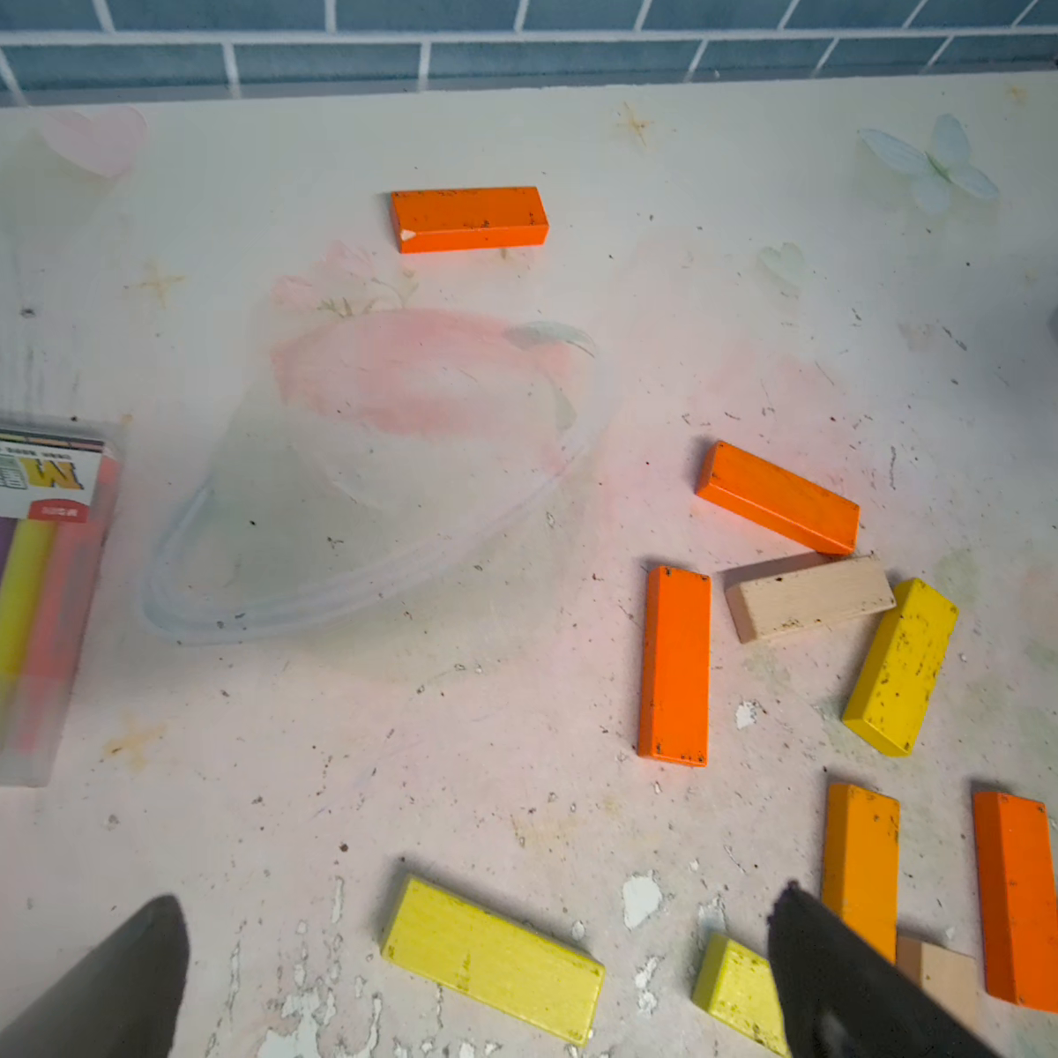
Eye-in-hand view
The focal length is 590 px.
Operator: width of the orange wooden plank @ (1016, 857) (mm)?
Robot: 36
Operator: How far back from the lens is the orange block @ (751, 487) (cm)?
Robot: 32.0
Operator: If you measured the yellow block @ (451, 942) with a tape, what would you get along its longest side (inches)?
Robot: 3.5
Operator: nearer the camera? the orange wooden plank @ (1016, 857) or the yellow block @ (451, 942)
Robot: yellow block
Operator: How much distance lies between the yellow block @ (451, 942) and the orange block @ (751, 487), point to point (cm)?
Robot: 25.3
